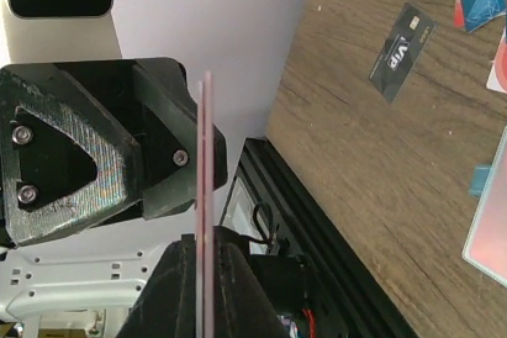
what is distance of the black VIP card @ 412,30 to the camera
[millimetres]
Roughly 443 millimetres from the viewpoint.
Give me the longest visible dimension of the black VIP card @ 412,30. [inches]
About 3.3 inches, I think.
